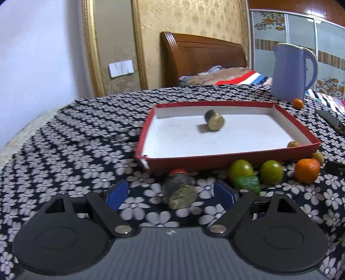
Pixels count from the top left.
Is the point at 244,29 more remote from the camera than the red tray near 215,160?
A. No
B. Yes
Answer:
B
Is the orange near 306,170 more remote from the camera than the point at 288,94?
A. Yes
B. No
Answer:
B
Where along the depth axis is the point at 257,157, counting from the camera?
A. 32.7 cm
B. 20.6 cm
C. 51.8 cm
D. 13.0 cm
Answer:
B
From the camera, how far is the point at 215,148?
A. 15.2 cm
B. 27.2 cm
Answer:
B
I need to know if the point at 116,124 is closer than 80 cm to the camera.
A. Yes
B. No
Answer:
A
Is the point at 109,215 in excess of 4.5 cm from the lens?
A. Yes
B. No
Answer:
A
